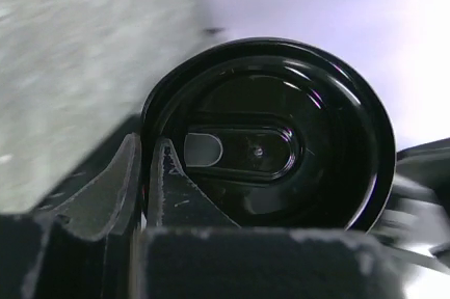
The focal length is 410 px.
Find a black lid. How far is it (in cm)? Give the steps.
Location: (276, 127)
Opposite edges: (142, 129), (392, 136)
Size in pixels = √((392 − 142)² + (136 − 129)²) = 250 px
Real size ≈ 9.0 cm
Depth = focal length × real size / size in pixels = 410 × 9.0 / 250 = 14.8 cm
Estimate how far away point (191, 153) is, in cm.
15.8
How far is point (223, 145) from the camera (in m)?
0.156
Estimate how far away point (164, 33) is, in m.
0.637
